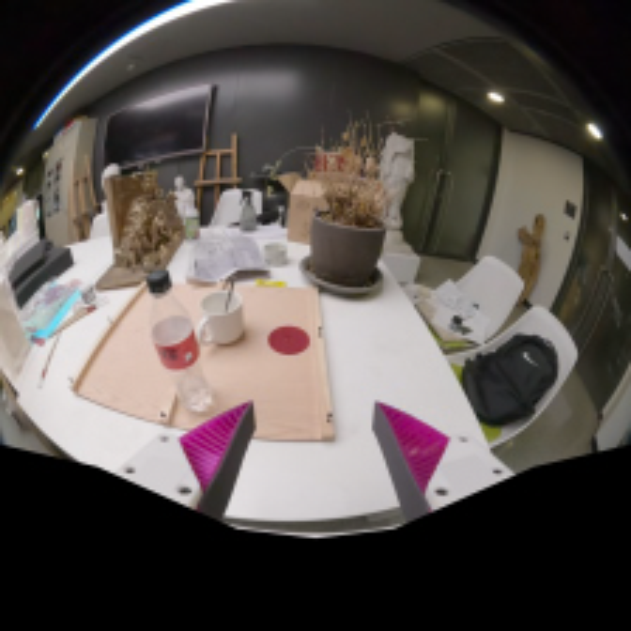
The dark pot near (339, 254) lies at roughly 65 centimetres from the camera.
The true width of the dark pot near (339, 254) is 19 centimetres.
In camera coordinates, the black bag near (502, 387) has a depth of 69 centimetres.
Of the white cup near (221, 325) and the red round coaster near (285, 339), the more distant from the viewpoint is the red round coaster.
